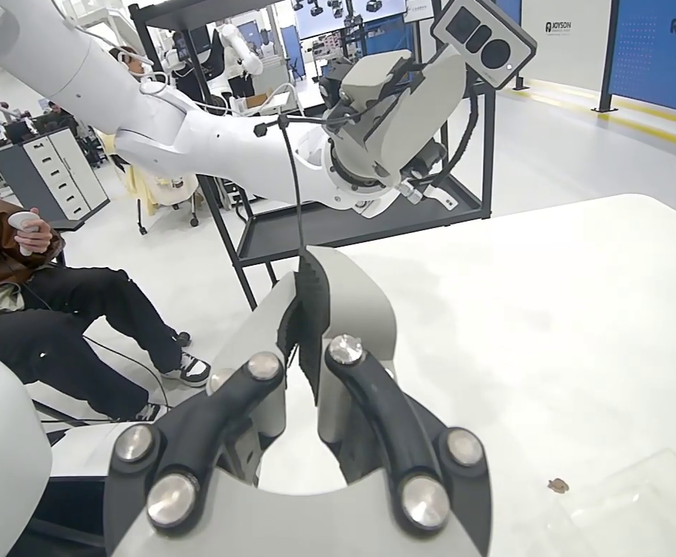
The depth at pixel (x=603, y=102) is 179.1 cm.
From the look of it, pixel (x=336, y=443) is 9.0 cm from the camera.
Comparing pixel (x=627, y=260) with pixel (x=72, y=178), the object at greater depth is pixel (x=72, y=178).
The range from the camera to pixel (x=34, y=318) is 65.6 cm.
When pixel (x=539, y=12) and pixel (x=636, y=337) are compared by distance to the camera, the closer is pixel (x=636, y=337).
Straight-line distance, pixel (x=603, y=102) to pixel (x=34, y=318): 254.0 cm.
